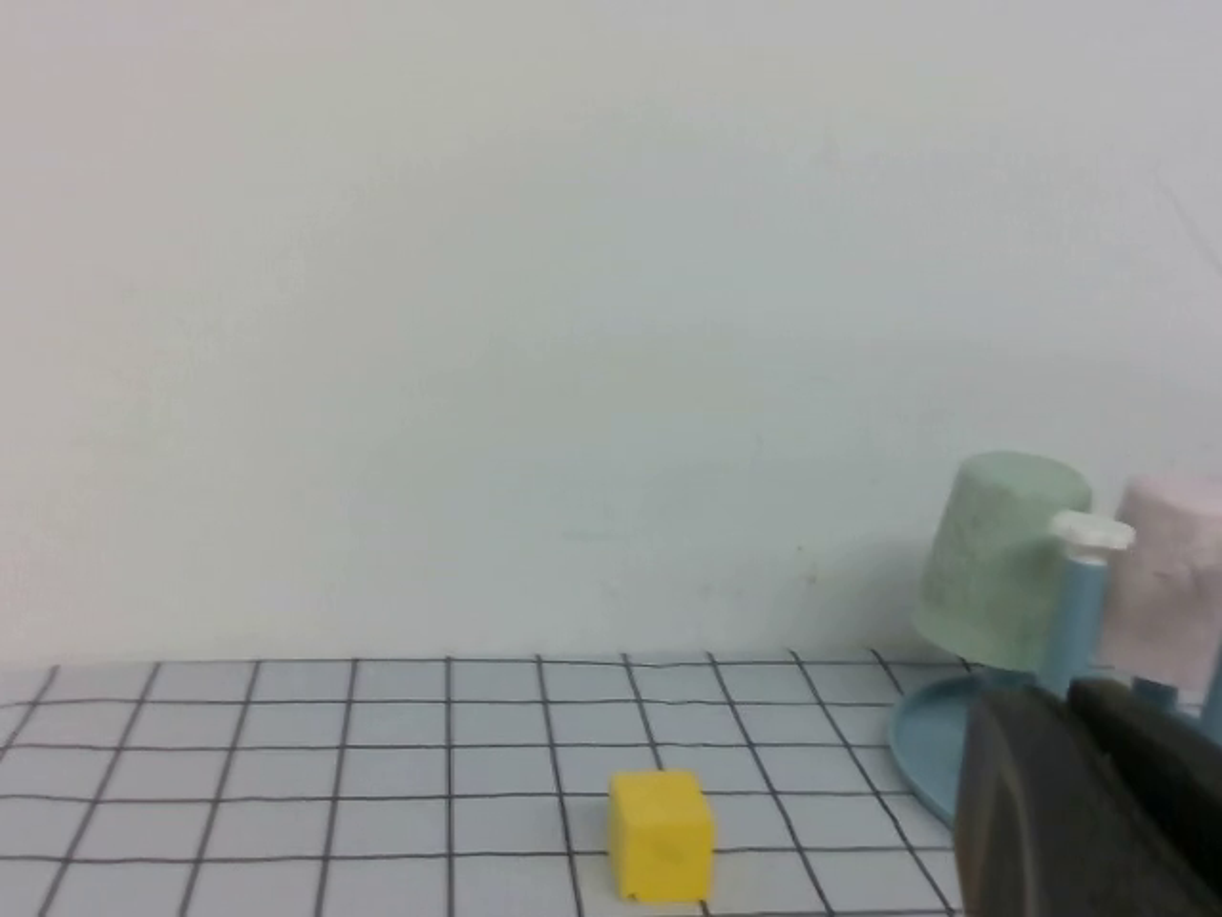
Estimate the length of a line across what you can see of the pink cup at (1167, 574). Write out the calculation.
Physical size ≈ 8.8 cm
Opposite edges: (1157, 681), (1177, 480)
Apparent size = √((1177 − 1157)² + (681 − 480)²) = 202 px
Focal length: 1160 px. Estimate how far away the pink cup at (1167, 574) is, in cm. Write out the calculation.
Depth = focal length × physical size ÷ apparent size = 1160 × 8.8 ÷ 202 = 50.5 cm
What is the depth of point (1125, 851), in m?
0.08
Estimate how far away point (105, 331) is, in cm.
55.4
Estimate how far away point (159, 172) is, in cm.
53.4
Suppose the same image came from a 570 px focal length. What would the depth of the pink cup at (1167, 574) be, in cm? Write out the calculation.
Depth = focal length × physical size ÷ apparent size = 570 × 8.8 ÷ 202 = 24.8 cm
